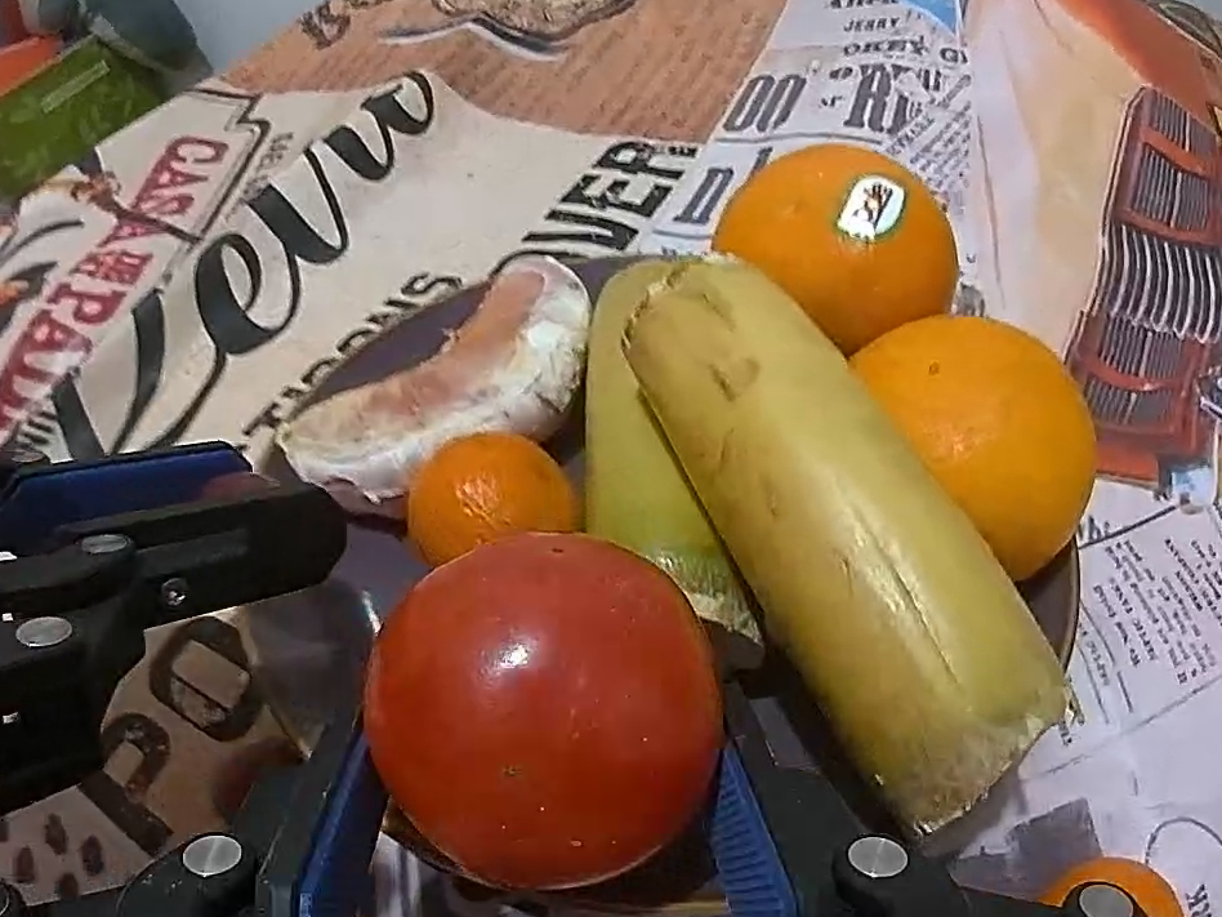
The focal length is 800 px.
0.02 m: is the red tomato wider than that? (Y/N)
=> Y
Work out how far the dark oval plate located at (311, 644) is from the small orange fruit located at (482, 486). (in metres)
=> 0.048 m
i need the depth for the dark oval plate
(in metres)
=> 0.157 m
